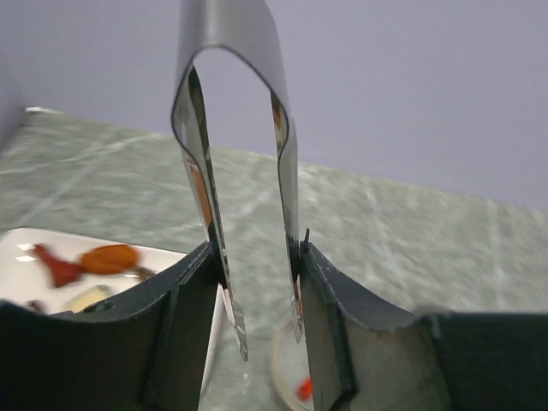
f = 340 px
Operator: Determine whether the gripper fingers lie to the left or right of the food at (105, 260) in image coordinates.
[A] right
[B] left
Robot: [A] right
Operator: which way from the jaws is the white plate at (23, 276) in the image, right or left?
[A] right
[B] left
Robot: [B] left
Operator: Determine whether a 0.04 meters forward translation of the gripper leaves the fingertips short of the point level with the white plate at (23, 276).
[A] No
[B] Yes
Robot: [B] Yes
